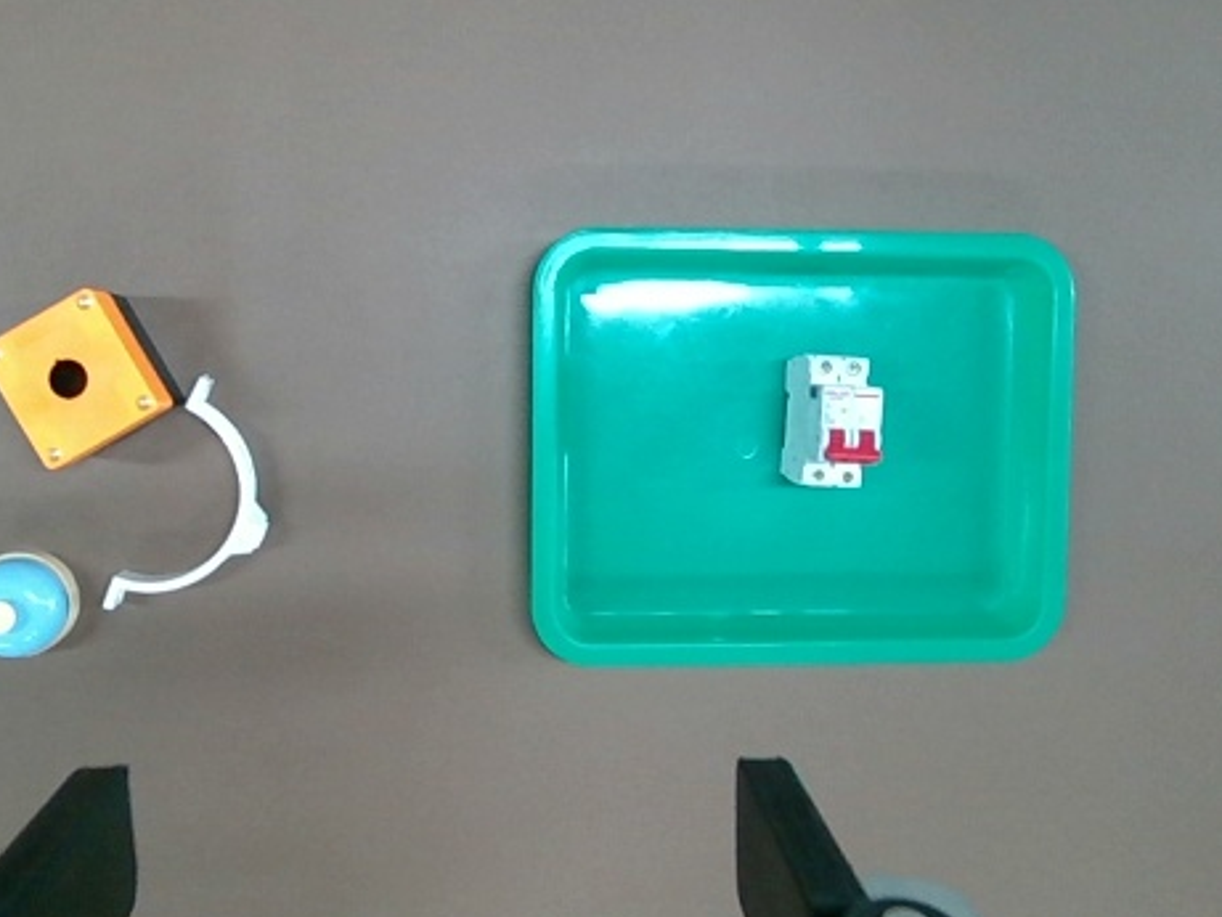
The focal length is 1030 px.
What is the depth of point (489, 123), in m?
0.629
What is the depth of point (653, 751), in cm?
65.4
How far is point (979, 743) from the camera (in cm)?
66.2
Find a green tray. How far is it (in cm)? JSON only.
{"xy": [674, 547], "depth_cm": 64.8}
